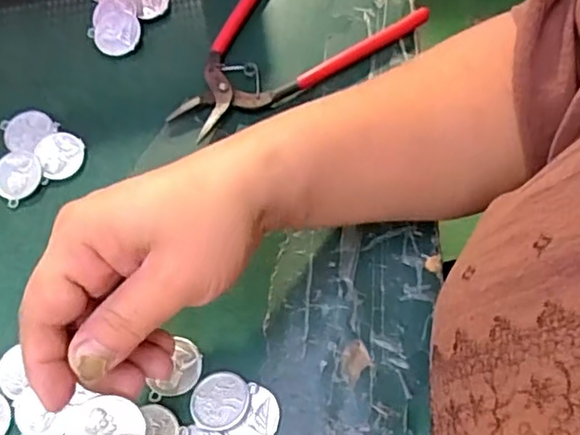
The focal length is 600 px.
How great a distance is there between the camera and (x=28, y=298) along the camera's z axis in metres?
0.229

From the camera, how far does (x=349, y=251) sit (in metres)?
0.326

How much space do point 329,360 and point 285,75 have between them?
0.181 metres

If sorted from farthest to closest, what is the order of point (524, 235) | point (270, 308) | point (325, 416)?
point (270, 308)
point (325, 416)
point (524, 235)

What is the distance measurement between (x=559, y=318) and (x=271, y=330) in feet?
0.519

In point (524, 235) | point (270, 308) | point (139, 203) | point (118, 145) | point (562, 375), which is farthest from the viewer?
point (118, 145)

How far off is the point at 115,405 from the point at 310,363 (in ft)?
0.334

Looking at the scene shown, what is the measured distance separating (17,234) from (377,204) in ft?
0.678

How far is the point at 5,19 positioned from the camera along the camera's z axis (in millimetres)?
419

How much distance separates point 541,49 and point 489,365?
0.519 ft

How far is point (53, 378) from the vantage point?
23.2 centimetres

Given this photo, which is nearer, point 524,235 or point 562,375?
point 562,375

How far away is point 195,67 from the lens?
15.25 inches

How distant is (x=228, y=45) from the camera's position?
392 millimetres

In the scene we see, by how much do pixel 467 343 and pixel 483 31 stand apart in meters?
0.171

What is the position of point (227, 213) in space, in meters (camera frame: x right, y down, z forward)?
(-0.024, -0.001, 0.242)

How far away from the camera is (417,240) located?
1.069ft

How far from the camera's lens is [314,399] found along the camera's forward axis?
0.955ft

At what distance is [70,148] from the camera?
36.6cm

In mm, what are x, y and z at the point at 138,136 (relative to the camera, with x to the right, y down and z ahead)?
(-91, -47, 372)

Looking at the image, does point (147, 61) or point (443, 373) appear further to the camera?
point (147, 61)

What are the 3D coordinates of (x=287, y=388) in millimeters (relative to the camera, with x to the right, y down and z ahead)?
(-1, 86, 295)
